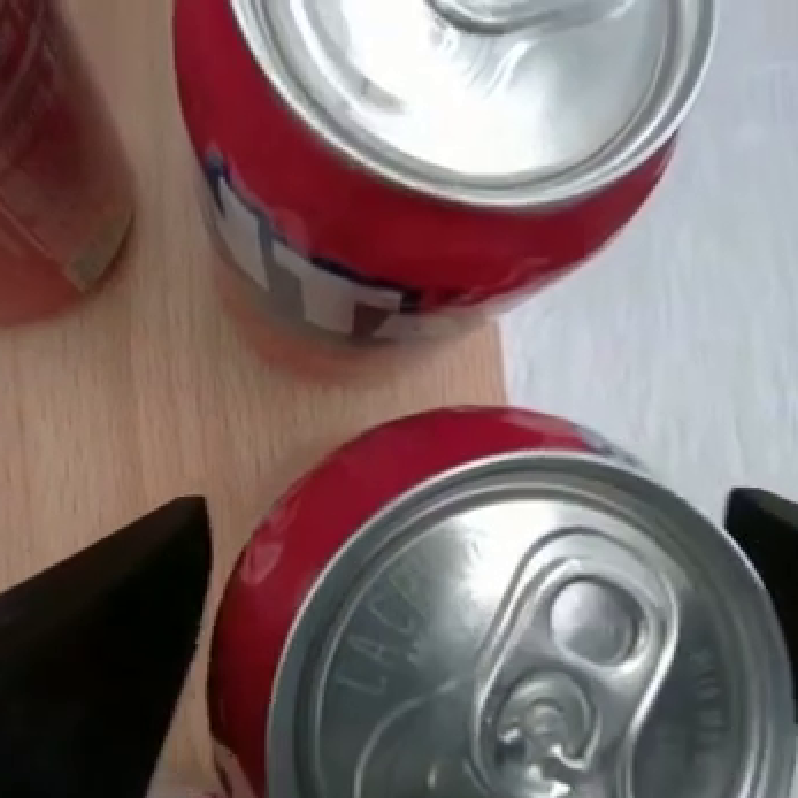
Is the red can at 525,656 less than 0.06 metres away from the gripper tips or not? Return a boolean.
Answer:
true
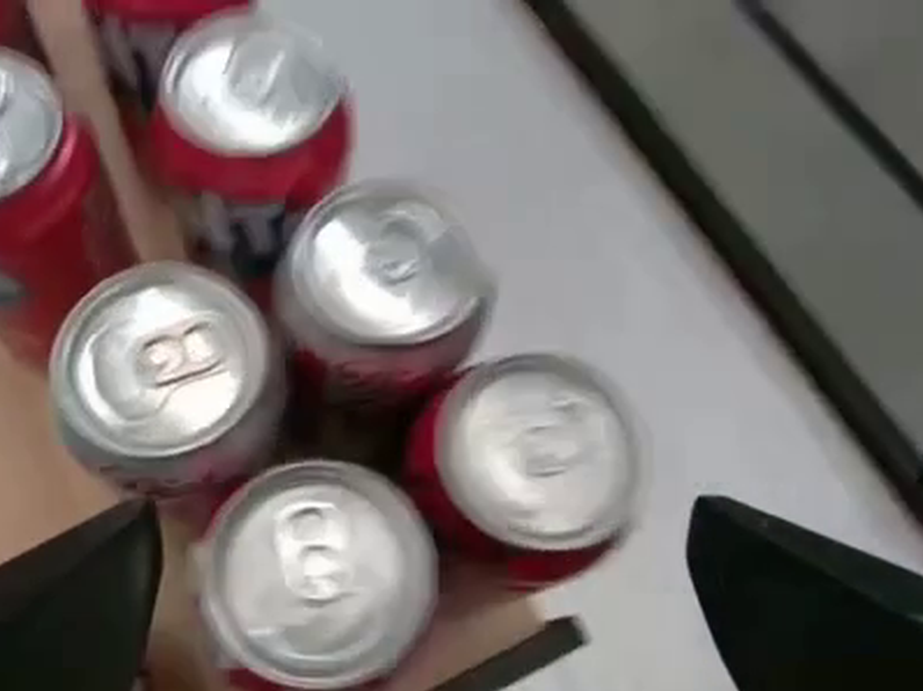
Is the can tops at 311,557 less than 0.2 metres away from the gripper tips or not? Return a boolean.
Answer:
true
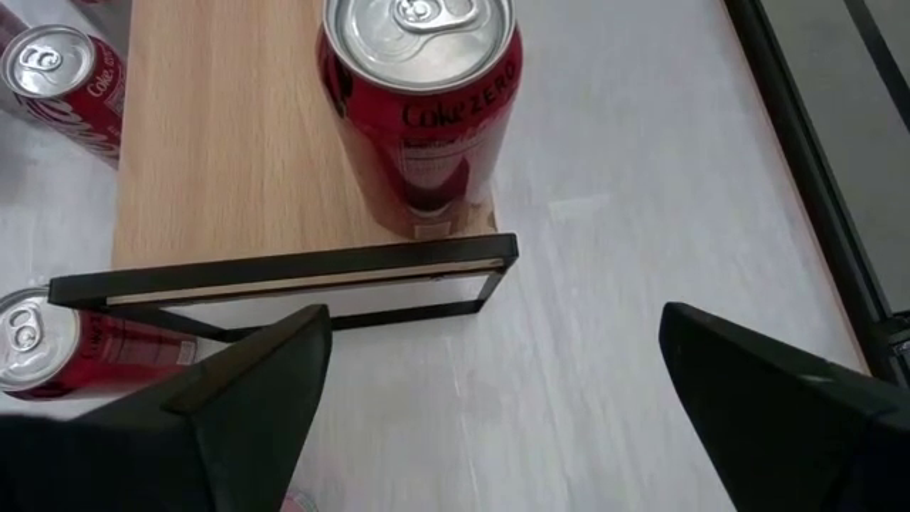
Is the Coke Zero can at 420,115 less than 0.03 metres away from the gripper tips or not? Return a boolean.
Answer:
false
